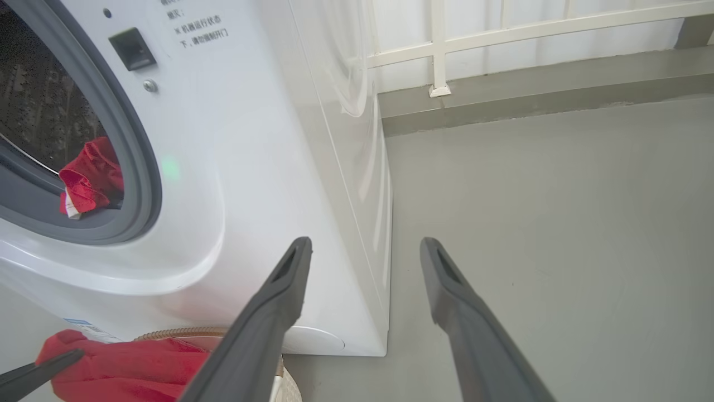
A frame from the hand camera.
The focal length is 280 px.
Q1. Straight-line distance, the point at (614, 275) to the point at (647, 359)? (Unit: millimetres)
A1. 148 millimetres.

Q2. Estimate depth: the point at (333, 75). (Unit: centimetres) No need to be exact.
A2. 25 centimetres.

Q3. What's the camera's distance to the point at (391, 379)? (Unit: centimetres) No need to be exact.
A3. 43 centimetres.

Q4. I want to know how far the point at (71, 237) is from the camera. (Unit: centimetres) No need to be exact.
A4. 33 centimetres.

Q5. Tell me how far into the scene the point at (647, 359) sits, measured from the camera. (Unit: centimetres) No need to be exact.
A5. 37 centimetres.

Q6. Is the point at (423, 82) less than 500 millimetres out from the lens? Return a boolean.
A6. False

